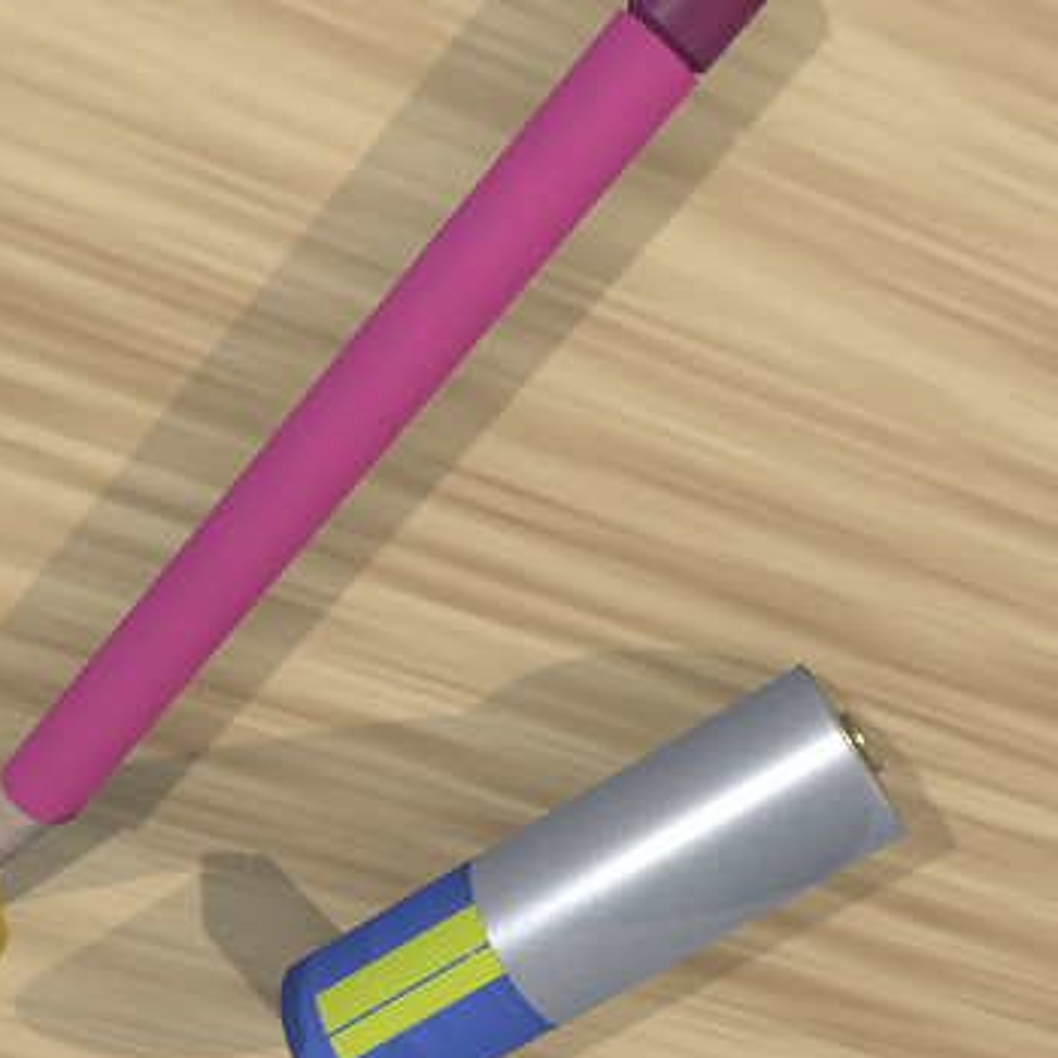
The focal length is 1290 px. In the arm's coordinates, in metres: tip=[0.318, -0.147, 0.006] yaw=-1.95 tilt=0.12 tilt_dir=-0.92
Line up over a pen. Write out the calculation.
Pen: at (365, 401)
Spot straight below the gripper: (525, 720)
Gap right in the image ≈ -0.015 m
Gap up in the image ≈ 0.040 m
Image right, in the arm's axes = (cos(yaw), sin(yaw)) = (cos(-1.95), sin(-1.95)) = (-0.370, -0.929)
Image up, in the arm's axes = (-sin(yaw), cos(yaw)) = (0.929, -0.370)
Move = gap right × image right + gap up × image up = -0.015 × (-0.370, -0.929) + 0.040 × (0.929, -0.370) = (0.043, -0.001) m
Goal = tip + move = (0.318, -0.147) + (0.043, -0.001) = (0.361, -0.148) m
Distance to move = √(0.043² + (-0.001)²) = 0.043 m
Lined up already (within 0.02 m)? 0.043 ≥ 0.02, so no
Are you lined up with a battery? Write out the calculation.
Battery: at (586, 901)
Spot straight below the gripper: (525, 720)
Gap right in the image ≈ 0.005 m
Gap up in the image ≈ -0.011 m
Image right, in the arm's axes = (cos(yaw), sin(yaw)) = (cos(-1.95), sin(-1.95)) = (-0.370, -0.929)
Image up, in the arm's axes = (-sin(yaw), cos(yaw)) = (0.929, -0.370)
Move = gap right × image right + gap up × image up = 0.005 × (-0.370, -0.929) + (-0.011) × (0.929, -0.370) = (-0.012, -0.001) m
Goal = tip + move = (0.318, -0.147) + (-0.012, -0.001) = (0.306, -0.148) m
Distance to move = √((-0.012)² + (-0.001)²) = 0.012 m
Lined up (within 0.02 m)? 0.012 < 0.02, so yes
